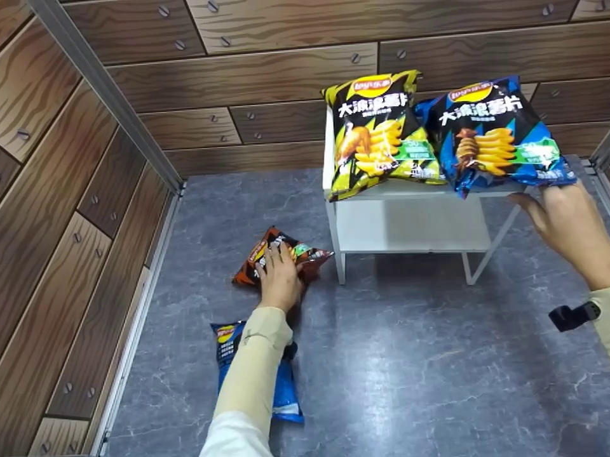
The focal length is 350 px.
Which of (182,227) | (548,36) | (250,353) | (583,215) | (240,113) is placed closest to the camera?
(583,215)

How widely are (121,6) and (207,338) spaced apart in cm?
67.6

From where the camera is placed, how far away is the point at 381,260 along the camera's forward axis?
31.61 inches

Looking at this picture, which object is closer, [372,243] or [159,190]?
[372,243]

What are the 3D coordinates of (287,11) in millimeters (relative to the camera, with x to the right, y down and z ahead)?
(-33, -406, 640)

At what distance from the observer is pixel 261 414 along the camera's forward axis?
18.53 inches

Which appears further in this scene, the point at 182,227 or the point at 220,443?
the point at 182,227

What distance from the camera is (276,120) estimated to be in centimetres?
85.7

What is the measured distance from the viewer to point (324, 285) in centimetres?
79.2

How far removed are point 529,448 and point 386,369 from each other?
0.266 m

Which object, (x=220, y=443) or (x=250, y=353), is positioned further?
(x=250, y=353)

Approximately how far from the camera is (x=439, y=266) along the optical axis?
0.778m

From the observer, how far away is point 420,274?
772 millimetres

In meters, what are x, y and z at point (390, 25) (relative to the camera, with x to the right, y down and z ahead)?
(0.164, -0.390, 0.645)

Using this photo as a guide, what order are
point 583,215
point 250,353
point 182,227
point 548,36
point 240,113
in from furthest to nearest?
point 182,227
point 240,113
point 548,36
point 250,353
point 583,215

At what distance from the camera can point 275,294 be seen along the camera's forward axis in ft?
2.094

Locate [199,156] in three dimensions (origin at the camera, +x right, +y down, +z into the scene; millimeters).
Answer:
(-297, -204, 995)

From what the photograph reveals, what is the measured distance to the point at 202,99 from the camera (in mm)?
809

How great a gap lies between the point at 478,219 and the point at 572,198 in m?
0.237

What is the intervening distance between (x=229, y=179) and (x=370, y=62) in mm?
517

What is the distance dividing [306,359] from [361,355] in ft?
0.370

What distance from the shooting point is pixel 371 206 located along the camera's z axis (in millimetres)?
700

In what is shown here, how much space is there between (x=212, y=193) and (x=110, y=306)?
37.7cm
